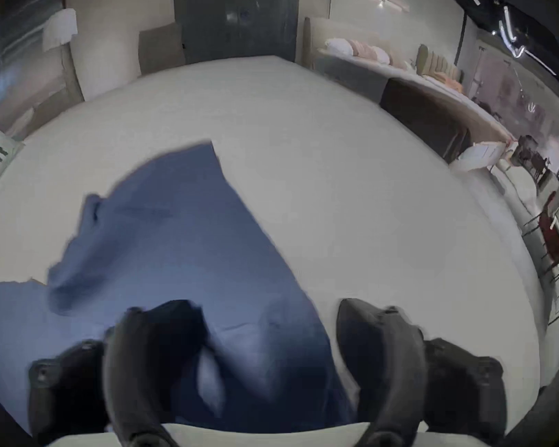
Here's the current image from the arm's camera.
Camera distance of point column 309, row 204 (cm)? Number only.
17.4
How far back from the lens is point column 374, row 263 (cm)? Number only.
14.3
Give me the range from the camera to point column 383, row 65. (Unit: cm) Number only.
145.5
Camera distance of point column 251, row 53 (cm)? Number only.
178.0
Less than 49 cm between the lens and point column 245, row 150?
Yes.
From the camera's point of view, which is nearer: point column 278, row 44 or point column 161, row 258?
point column 161, row 258
